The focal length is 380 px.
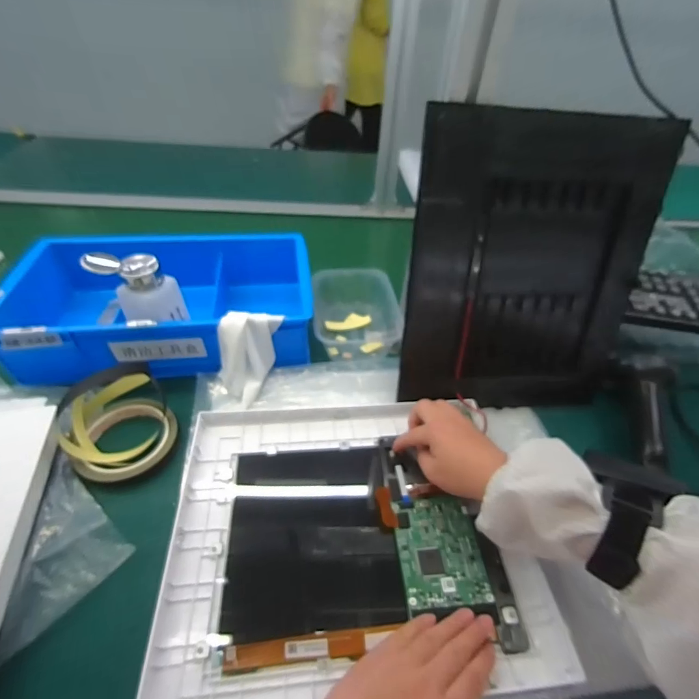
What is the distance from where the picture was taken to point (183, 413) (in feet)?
1.399

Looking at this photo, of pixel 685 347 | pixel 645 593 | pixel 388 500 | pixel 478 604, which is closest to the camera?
pixel 645 593

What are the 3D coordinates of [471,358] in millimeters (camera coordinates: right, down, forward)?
(136, 12, 424)

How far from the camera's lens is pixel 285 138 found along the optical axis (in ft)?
6.316

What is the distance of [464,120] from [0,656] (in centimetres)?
54.7

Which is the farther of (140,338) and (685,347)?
(685,347)

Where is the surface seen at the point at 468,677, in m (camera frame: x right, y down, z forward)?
(0.080, 0.222, 0.243)

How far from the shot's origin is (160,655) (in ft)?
0.882

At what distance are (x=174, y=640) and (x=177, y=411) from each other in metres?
0.221

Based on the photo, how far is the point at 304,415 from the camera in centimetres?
42.6

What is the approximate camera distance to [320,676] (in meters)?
0.262

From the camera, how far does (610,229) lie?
0.387 metres

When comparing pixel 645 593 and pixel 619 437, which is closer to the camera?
pixel 645 593

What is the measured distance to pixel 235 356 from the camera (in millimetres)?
433

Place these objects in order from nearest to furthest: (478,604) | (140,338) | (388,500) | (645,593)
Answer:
(645,593) < (478,604) < (388,500) < (140,338)

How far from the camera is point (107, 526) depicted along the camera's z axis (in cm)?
33.4

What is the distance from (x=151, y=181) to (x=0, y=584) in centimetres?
140.3

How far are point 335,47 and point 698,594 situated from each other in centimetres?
199.8

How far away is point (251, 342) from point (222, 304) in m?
0.185

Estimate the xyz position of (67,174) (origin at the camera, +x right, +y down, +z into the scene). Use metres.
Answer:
(-0.851, -0.522, 1.185)

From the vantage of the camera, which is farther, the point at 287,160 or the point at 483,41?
the point at 287,160

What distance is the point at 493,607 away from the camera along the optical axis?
0.289 m

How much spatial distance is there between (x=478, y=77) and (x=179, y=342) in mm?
395
